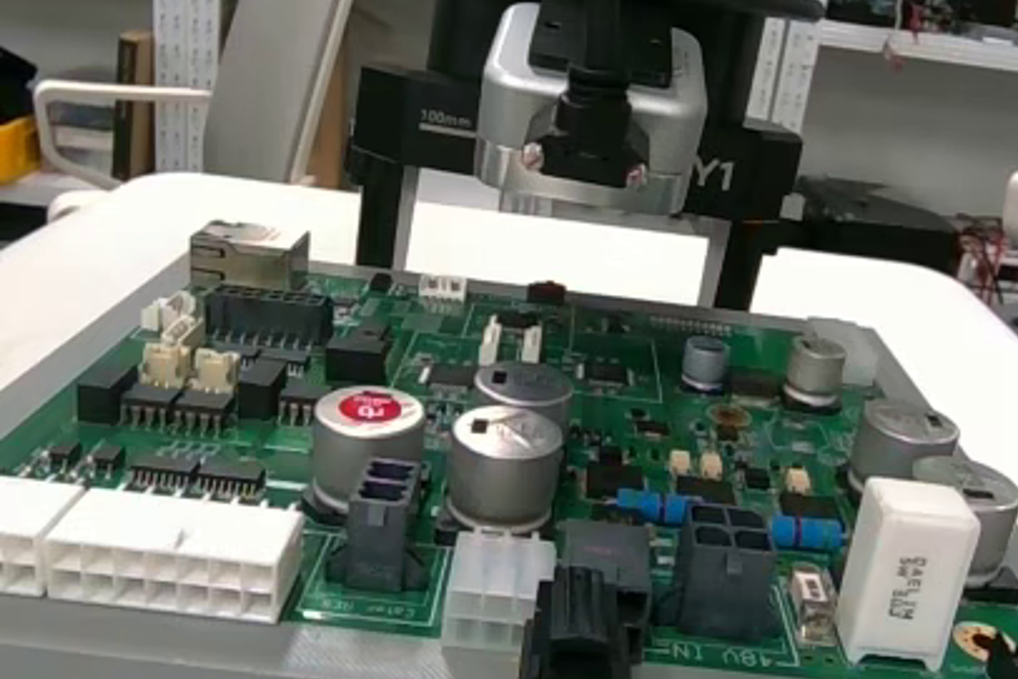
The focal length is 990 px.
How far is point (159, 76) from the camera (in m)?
2.369
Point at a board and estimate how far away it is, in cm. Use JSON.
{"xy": [603, 412], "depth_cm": 21.2}
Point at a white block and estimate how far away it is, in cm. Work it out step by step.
Position in the image: (911, 570)
Opposite edges: (883, 659), (928, 482)
Span in pixels = √((928 - 883)² + (659 - 482)²) = 183 px
Physical span ≈ 2.6 cm
Distance = focal length · physical span / span in pixels = 990 · 2.6 / 183 = 14.1 cm
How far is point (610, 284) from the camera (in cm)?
73.7
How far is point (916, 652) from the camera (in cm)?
14.0
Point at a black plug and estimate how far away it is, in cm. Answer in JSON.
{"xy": [582, 642], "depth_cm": 11.4}
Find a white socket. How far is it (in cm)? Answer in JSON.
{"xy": [500, 585], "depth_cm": 13.5}
